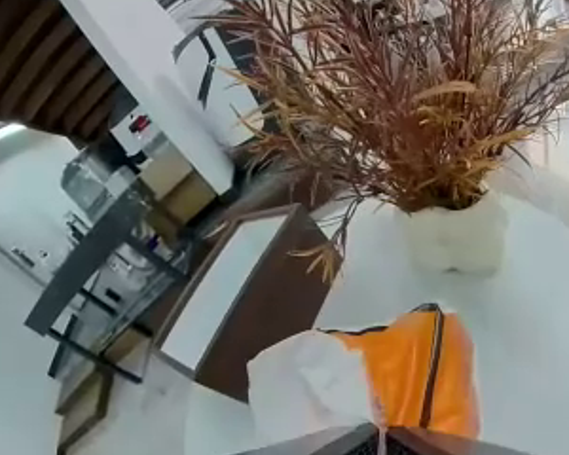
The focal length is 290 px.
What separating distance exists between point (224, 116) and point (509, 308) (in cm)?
217.6

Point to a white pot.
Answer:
[454,234]

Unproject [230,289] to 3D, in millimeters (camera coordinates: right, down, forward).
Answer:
(-63, 68, 333)

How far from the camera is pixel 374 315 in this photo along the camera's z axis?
0.266m

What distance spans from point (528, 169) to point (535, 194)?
0.650 ft

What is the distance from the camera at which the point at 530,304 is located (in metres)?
0.167

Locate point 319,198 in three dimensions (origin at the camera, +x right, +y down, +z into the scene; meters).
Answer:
(0.224, -0.196, 1.919)

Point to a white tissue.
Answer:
[312, 376]

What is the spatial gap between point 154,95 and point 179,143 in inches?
12.93

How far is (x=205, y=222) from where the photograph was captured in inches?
85.18

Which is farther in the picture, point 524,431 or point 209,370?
point 209,370

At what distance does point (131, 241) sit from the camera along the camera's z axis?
1432mm

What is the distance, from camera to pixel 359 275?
317 millimetres

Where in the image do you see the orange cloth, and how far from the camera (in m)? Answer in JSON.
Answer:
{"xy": [429, 363], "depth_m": 0.098}

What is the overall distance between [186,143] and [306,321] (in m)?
1.878

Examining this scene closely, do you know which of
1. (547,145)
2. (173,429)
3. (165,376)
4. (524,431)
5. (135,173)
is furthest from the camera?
(135,173)

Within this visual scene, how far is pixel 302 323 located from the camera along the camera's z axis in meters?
0.307

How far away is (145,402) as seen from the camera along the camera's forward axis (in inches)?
68.60

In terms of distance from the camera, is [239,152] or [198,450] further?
[239,152]

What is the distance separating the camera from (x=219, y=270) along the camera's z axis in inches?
14.34
